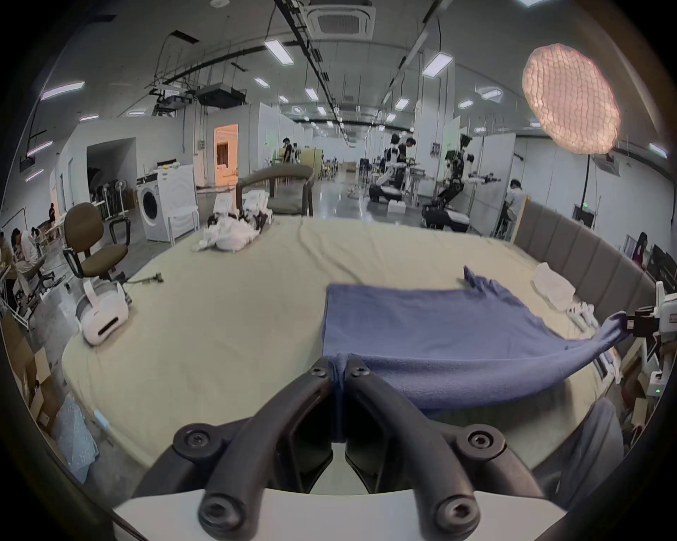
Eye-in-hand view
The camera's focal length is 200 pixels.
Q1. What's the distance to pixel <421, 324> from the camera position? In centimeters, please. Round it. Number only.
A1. 42

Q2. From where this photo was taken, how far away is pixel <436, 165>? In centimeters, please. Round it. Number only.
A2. 491

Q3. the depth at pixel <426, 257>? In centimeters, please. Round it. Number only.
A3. 73

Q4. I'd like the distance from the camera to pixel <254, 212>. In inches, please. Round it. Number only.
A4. 33

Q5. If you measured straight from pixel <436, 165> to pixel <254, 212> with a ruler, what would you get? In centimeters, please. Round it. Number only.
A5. 594

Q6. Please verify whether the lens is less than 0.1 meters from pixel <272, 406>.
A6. yes

